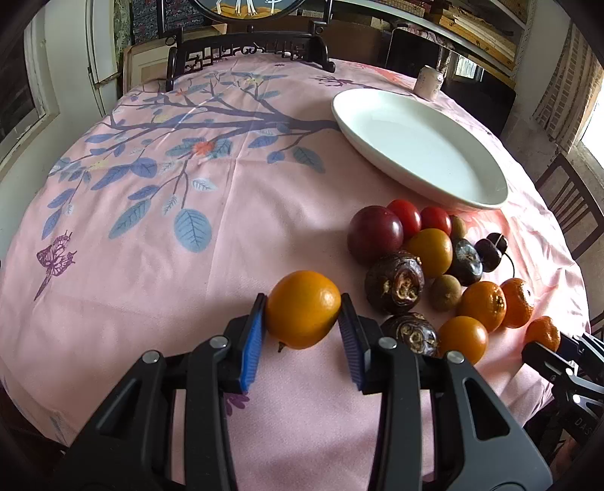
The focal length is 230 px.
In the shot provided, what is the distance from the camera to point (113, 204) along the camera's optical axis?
0.160 m

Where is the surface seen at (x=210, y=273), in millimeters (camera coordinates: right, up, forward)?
(-58, -21, 139)

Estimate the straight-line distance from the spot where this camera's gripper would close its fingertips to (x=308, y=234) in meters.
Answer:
0.052

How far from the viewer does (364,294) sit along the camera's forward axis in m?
0.143

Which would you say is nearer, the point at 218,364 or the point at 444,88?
the point at 218,364

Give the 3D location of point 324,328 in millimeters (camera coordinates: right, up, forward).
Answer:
(10, -41, 102)

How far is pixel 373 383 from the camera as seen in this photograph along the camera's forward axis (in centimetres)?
6.3

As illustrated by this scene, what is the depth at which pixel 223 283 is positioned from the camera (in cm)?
13.6

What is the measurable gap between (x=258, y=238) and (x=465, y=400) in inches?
5.84

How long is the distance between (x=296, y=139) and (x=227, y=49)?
38.3 centimetres

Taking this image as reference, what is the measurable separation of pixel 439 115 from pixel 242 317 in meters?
0.407

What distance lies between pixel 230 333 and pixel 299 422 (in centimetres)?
6.3

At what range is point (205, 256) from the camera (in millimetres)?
145

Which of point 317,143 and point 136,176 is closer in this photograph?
point 136,176

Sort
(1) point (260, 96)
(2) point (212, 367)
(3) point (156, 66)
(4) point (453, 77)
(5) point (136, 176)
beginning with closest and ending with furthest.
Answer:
(2) point (212, 367), (5) point (136, 176), (1) point (260, 96), (3) point (156, 66), (4) point (453, 77)

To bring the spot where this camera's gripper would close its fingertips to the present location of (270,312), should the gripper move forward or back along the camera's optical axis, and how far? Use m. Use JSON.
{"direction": "back", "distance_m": 0.025}

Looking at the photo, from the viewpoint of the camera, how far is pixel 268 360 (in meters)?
0.113

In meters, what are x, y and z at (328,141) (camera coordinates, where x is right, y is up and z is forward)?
(0.029, 0.109, 0.240)

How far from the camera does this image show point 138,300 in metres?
0.119

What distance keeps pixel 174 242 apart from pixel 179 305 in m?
0.048

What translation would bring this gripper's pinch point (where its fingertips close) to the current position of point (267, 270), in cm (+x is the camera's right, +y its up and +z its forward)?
(-2.2, 1.5, 1.6)

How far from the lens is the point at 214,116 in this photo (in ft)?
0.852

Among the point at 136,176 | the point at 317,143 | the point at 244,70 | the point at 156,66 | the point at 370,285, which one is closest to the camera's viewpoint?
the point at 370,285

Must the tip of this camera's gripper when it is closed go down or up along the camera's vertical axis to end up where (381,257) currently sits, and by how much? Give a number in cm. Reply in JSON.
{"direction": "up", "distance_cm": 2.4}

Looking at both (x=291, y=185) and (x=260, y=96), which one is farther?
(x=260, y=96)

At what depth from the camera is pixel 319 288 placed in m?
0.105

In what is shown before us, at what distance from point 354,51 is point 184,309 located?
1.303 metres
